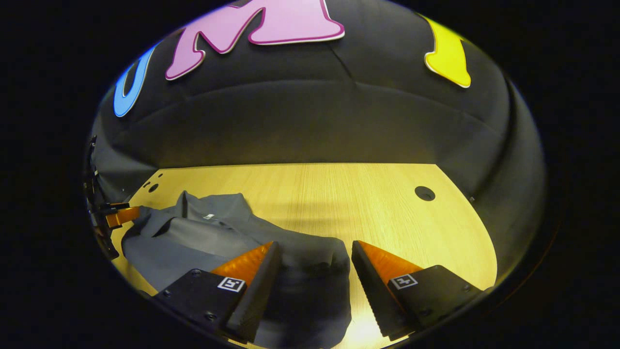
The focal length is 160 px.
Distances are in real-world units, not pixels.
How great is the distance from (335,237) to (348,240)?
2.1cm

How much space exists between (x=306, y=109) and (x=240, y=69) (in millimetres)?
162

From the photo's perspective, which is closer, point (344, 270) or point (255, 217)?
point (344, 270)

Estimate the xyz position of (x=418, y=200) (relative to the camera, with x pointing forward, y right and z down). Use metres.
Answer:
(0.278, 0.235, 0.054)

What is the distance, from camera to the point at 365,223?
25.2cm

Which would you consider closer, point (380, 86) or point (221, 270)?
point (221, 270)

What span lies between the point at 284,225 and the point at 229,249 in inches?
4.29

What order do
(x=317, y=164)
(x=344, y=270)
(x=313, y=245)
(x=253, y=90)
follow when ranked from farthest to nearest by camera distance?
(x=317, y=164), (x=253, y=90), (x=313, y=245), (x=344, y=270)

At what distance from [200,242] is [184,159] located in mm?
363

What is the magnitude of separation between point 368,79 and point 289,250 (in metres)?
0.338

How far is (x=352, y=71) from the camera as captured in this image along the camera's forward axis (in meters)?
0.200

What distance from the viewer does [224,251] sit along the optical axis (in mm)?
182

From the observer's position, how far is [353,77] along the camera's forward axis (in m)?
0.210

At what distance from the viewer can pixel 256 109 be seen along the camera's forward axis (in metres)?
0.267

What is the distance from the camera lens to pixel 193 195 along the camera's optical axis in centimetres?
33.0

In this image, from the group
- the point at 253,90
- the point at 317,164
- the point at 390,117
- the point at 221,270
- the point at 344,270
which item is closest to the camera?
the point at 221,270

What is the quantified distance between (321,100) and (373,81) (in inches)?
4.26

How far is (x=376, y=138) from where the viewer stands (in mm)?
326

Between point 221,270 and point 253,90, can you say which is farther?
point 253,90

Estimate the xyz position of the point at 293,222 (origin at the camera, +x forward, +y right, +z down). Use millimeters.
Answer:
(265, -31, 89)

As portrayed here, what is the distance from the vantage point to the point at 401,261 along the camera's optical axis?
0.088 m

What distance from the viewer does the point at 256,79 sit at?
0.212 m

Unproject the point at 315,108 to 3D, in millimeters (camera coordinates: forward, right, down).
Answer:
(269, 9, -152)
